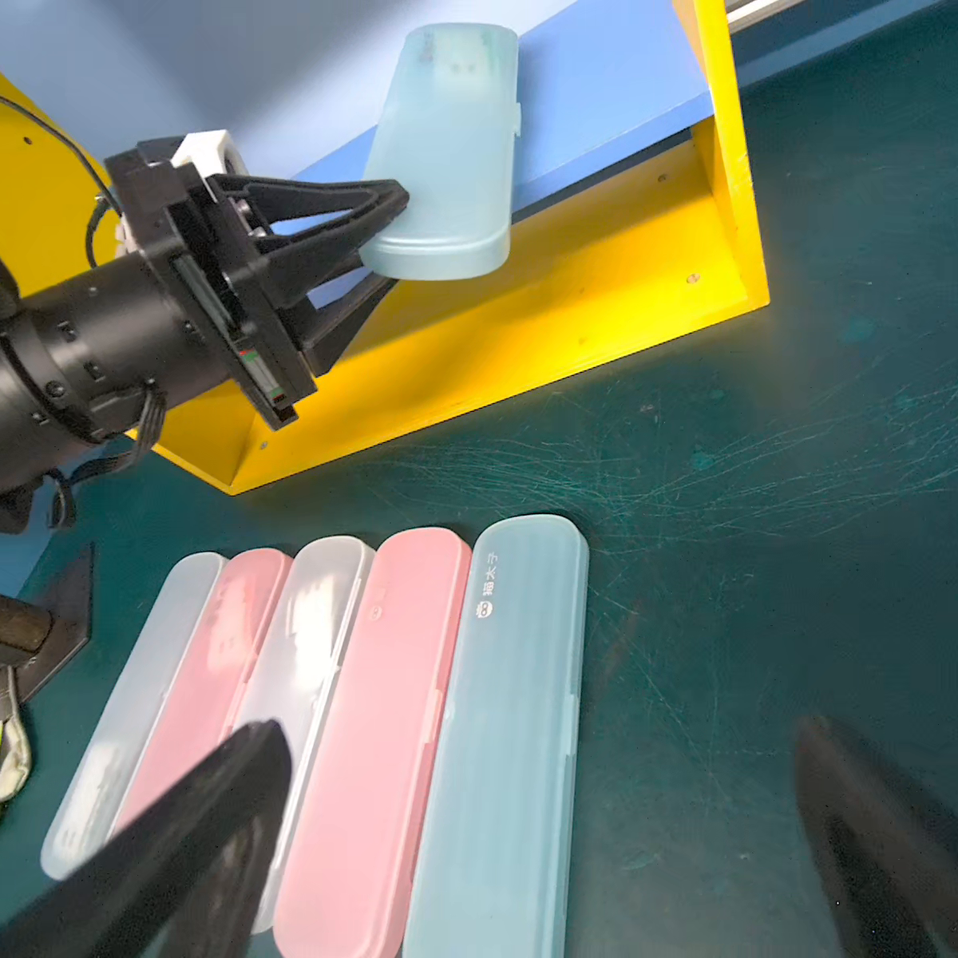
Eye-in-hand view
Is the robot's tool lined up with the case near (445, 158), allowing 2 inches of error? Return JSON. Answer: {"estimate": false}
